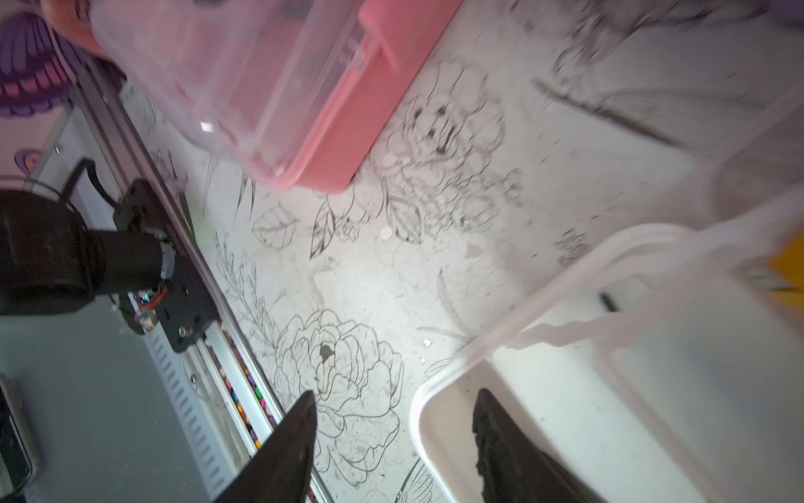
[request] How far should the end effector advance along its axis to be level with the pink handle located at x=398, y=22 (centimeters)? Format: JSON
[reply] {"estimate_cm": 15}
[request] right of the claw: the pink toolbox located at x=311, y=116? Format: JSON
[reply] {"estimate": false}
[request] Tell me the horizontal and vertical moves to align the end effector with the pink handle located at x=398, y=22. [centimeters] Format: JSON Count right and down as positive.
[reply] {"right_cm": 0, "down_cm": -13}
